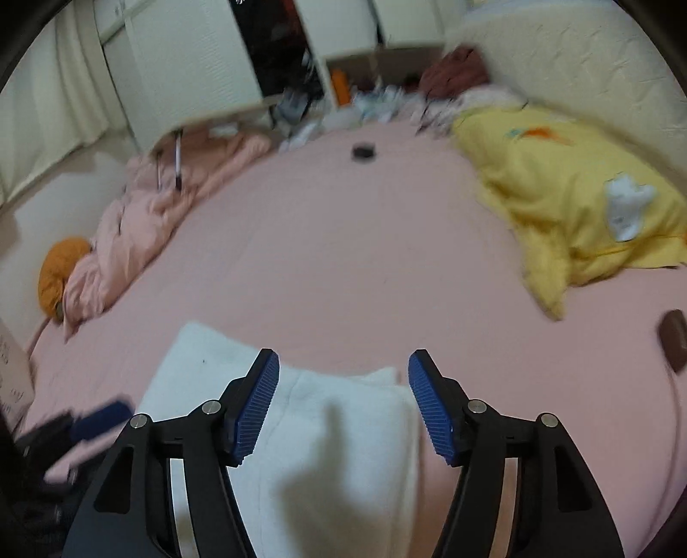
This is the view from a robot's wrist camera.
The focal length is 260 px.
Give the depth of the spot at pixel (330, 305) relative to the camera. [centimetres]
30.1
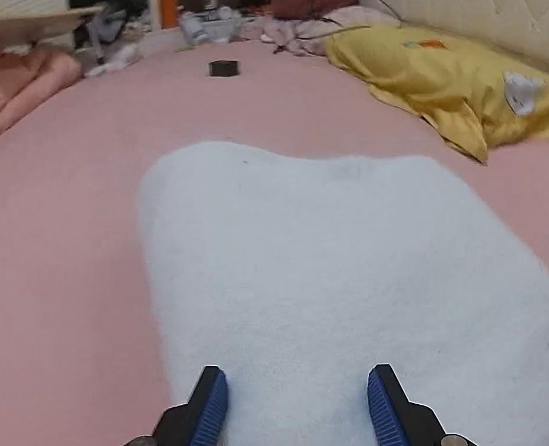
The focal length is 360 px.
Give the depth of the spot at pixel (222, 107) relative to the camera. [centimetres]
59.0
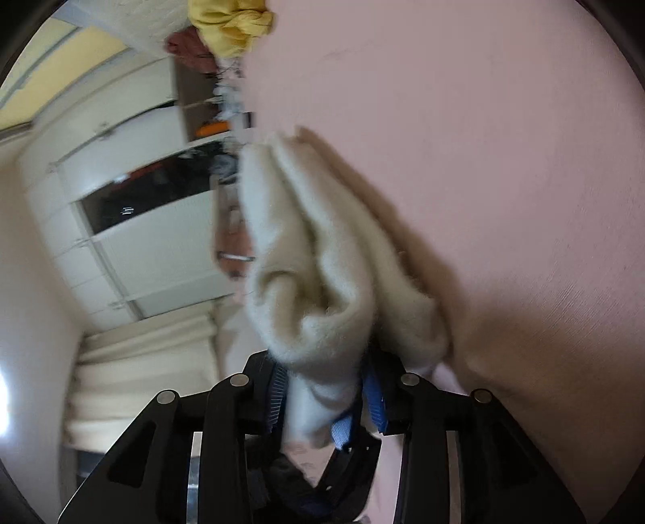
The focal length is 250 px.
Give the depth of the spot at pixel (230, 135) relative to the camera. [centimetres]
132.8
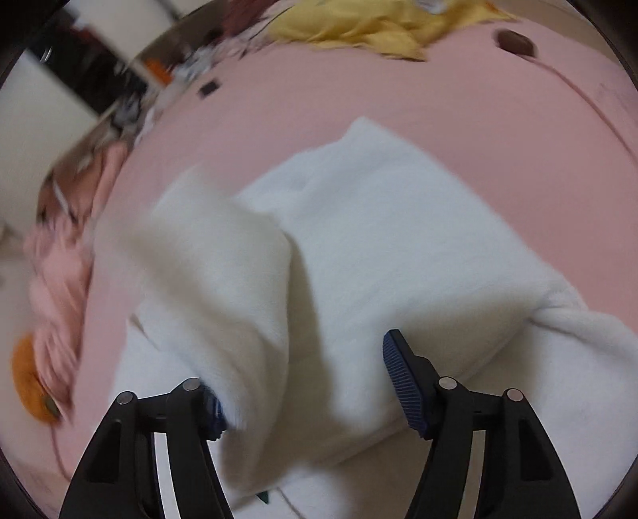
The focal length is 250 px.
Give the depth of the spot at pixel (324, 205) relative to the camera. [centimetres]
16.7
